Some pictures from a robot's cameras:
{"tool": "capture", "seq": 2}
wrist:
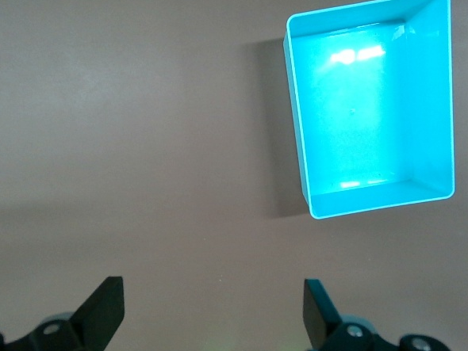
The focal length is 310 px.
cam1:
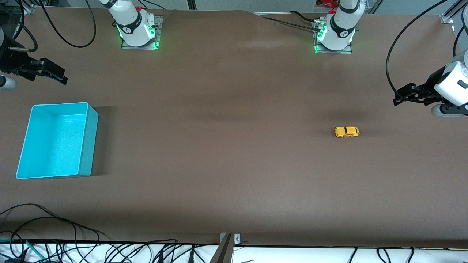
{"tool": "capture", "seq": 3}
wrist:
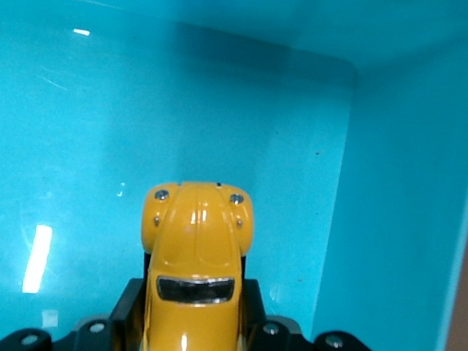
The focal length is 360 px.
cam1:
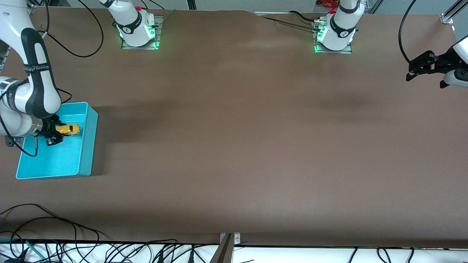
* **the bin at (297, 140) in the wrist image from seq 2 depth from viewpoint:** 55 cm
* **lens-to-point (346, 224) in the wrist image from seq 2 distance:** 62 cm
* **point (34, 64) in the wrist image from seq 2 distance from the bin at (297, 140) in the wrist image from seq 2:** 50 cm
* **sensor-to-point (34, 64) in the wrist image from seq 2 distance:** 56 cm
